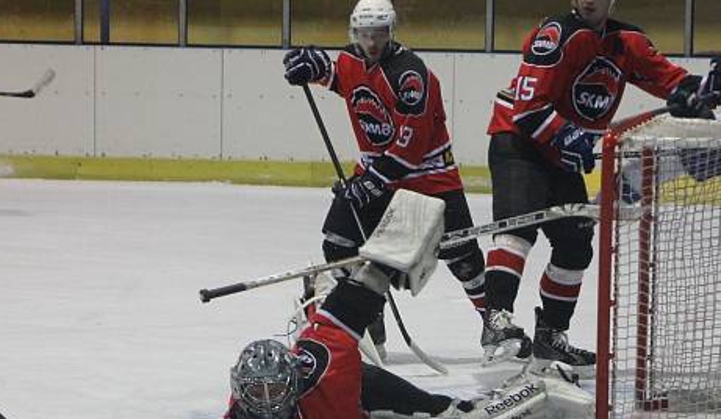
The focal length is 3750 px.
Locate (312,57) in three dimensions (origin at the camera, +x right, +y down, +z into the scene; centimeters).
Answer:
(-14, -45, 1098)

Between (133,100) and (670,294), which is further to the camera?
(133,100)

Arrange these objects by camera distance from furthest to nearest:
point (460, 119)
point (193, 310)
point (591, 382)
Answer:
1. point (460, 119)
2. point (193, 310)
3. point (591, 382)

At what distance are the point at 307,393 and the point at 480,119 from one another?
12064 mm

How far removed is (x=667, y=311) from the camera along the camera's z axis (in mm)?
8860

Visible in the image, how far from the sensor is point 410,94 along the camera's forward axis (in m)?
10.8

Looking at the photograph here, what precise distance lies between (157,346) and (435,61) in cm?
865

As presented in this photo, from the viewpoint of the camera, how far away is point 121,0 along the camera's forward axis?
21532 millimetres

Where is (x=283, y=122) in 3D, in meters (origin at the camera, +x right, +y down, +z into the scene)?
(-0.42, -0.47, 20.38)

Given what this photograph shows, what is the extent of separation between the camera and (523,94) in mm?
10766

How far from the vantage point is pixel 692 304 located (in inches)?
353

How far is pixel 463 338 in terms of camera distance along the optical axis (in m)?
12.0

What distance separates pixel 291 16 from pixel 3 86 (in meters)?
1.73

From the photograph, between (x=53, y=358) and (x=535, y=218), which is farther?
(x=53, y=358)

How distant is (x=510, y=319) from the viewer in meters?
10.6

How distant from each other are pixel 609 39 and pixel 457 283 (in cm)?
336

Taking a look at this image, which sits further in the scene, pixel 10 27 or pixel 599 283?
pixel 10 27

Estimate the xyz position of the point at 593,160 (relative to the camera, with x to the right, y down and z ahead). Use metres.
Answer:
(0.67, -0.14, 10.76)

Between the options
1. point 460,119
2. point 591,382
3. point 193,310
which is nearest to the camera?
point 591,382

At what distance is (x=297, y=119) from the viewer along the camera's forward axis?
20344 millimetres

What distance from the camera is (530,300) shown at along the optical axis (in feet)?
44.2

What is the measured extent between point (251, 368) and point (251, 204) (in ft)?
36.3

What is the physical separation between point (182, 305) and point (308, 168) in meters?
7.30
